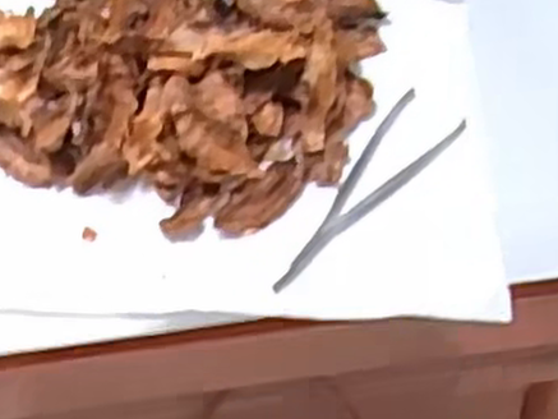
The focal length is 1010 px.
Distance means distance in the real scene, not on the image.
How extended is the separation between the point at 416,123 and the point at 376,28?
0.127ft

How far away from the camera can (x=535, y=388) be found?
47.6 centimetres

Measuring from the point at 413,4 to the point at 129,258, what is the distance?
0.130 meters

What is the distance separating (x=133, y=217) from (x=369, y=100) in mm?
81

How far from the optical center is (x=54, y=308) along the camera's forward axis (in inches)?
11.10

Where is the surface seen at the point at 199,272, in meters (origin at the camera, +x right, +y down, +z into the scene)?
(-0.022, 0.018, 0.285)

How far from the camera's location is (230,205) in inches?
11.45

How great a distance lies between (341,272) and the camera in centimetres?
28.8

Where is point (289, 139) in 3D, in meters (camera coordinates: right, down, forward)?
(0.003, -0.021, 0.305)

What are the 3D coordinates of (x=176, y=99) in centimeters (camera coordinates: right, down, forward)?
(-2.9, -3.1, 28.6)

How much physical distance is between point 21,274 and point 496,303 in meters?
0.133

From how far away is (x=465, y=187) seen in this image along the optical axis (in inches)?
12.03

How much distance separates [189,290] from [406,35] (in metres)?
0.115

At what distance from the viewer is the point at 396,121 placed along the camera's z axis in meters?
0.315

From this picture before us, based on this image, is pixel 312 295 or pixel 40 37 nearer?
pixel 312 295

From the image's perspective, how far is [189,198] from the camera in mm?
298

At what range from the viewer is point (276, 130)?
0.305 m

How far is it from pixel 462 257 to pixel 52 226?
118 millimetres

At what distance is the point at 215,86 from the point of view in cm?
29.3
